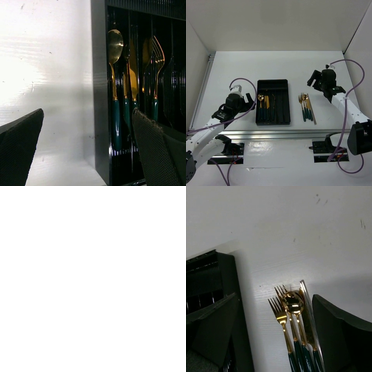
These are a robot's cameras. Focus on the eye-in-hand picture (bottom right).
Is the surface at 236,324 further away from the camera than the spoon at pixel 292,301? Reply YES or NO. YES
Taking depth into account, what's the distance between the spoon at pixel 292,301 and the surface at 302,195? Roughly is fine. Looks like 0.20 m.
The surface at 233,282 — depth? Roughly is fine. Estimated at 0.33 m.
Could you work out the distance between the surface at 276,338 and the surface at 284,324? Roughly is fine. Roughly 0.04 m.
